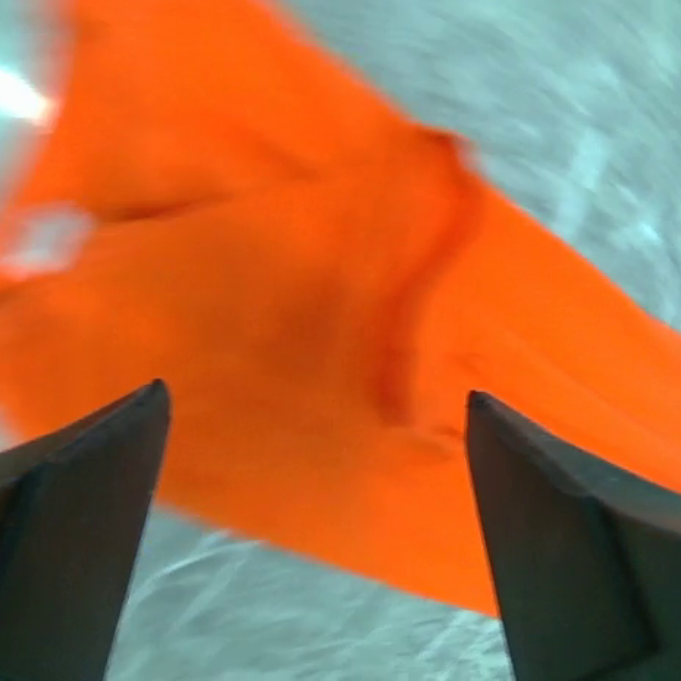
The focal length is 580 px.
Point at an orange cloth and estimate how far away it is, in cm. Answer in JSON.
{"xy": [300, 256], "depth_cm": 26.8}
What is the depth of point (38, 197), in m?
0.232
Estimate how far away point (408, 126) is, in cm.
28.2
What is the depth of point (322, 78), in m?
0.260
